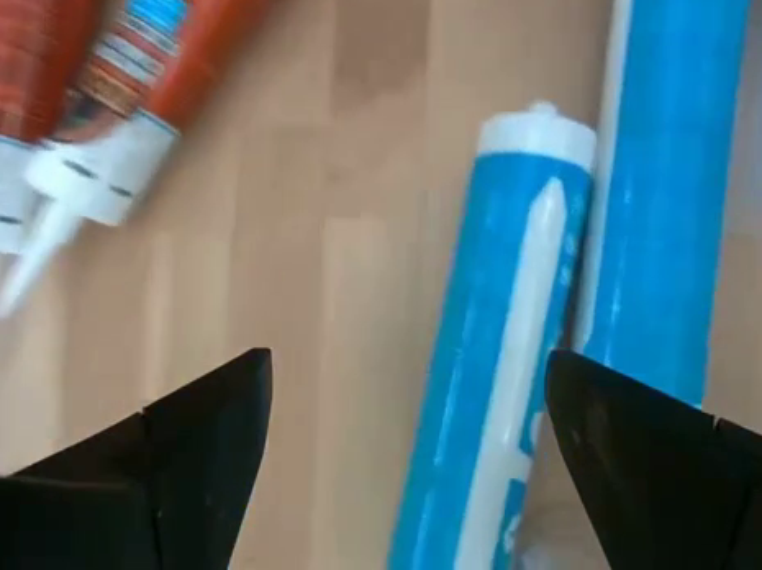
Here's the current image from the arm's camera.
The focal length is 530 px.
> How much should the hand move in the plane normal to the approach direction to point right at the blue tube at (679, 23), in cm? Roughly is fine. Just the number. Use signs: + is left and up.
(-10, 8)
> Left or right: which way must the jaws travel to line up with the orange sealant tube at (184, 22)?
left
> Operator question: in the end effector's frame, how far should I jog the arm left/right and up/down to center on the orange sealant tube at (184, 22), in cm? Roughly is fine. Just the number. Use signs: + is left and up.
(9, 8)
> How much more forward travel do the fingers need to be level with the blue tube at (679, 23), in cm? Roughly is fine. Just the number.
12
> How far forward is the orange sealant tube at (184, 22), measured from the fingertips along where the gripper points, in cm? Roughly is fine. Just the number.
16
